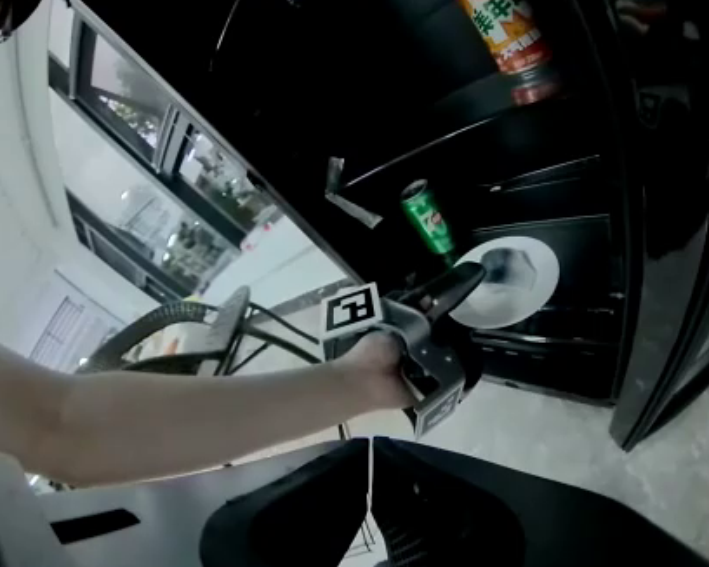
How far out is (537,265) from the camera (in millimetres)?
276

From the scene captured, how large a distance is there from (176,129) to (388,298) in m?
1.35

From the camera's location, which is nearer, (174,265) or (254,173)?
(254,173)

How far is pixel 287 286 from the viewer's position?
48.35 inches

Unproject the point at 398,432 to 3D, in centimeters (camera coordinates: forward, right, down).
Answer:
(53.6, 9.9, 33.8)

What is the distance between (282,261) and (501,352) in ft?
2.91

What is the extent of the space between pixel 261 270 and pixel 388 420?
920 millimetres

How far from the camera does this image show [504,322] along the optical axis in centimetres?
25.9

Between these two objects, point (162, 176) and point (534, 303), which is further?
point (162, 176)

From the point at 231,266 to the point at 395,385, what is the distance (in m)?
1.61

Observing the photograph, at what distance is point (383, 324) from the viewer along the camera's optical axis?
22.5 cm

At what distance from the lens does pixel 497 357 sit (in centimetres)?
44.3

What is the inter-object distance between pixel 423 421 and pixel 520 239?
0.857 ft

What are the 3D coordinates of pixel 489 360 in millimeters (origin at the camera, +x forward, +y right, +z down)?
(452, 258, 146)

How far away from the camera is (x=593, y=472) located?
24.5 centimetres

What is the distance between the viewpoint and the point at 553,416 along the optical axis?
342 mm

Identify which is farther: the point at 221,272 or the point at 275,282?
the point at 221,272

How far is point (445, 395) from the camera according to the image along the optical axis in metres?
0.18

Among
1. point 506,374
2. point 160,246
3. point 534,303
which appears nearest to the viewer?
point 534,303

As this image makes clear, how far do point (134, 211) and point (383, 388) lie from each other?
254.7 cm

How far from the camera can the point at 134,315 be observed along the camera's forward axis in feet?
9.72

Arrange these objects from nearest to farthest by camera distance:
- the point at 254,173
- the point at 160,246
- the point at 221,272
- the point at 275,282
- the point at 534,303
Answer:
the point at 534,303 → the point at 254,173 → the point at 275,282 → the point at 221,272 → the point at 160,246

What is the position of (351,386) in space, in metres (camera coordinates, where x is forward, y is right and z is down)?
(0.196, -0.003, 0.081)
